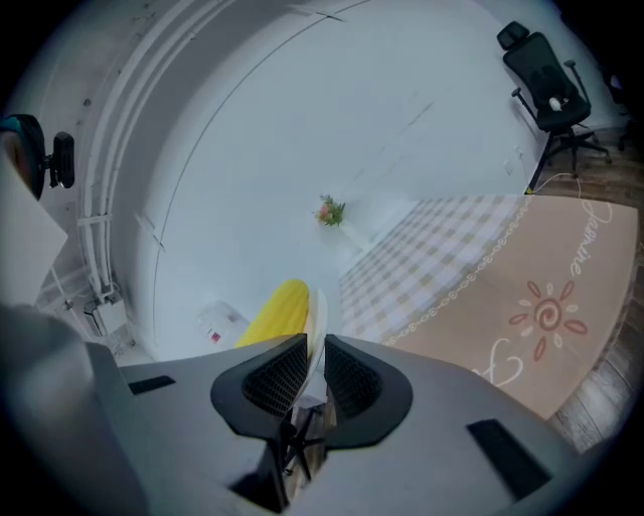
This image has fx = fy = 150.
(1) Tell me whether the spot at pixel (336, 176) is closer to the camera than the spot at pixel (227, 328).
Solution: yes
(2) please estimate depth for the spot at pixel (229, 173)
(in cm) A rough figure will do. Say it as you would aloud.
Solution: seventy-nine centimetres
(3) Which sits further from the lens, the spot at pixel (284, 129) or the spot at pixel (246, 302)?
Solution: the spot at pixel (246, 302)
